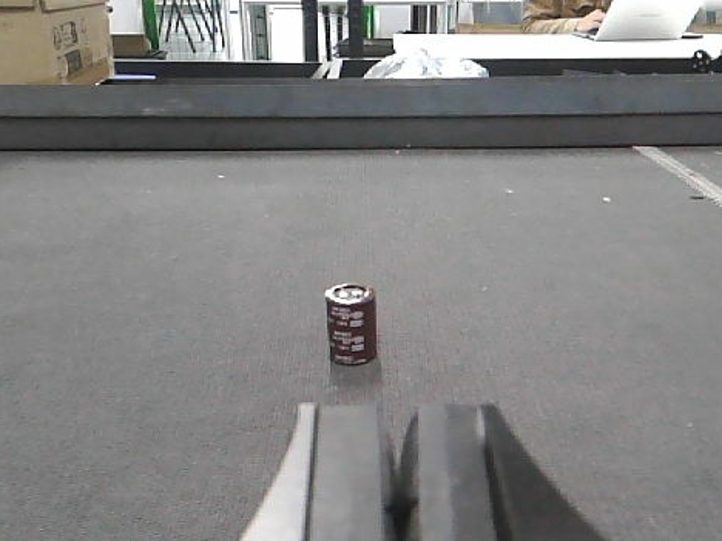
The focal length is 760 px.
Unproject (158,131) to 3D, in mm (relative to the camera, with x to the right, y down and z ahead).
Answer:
(-235, -162, 897)

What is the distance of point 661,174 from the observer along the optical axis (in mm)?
788

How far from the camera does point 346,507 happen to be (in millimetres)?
89

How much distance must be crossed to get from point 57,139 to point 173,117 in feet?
0.458

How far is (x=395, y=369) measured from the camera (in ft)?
1.452

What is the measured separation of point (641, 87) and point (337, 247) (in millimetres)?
499

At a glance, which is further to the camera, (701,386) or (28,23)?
(28,23)

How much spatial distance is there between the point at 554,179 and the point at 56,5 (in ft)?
2.032

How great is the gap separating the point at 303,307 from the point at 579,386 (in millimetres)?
190

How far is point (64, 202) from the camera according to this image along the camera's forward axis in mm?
735

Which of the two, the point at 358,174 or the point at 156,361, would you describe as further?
the point at 358,174

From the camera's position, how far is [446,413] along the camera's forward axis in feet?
0.348

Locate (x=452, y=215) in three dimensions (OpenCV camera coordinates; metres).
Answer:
(0.083, -0.050, 0.681)

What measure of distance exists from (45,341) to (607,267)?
393 mm

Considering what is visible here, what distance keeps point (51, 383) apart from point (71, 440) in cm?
6.2

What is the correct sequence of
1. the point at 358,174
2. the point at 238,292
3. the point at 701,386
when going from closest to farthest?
1. the point at 701,386
2. the point at 238,292
3. the point at 358,174

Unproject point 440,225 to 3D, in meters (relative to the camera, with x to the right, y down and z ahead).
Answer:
(0.069, -0.039, 0.656)

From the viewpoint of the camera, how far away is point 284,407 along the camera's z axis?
0.409 metres

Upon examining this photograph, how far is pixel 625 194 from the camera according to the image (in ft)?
2.404

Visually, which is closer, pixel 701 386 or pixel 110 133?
pixel 701 386

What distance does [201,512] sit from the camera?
0.336 metres

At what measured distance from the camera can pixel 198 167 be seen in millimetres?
841

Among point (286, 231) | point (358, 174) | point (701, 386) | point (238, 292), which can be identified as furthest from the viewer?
point (358, 174)
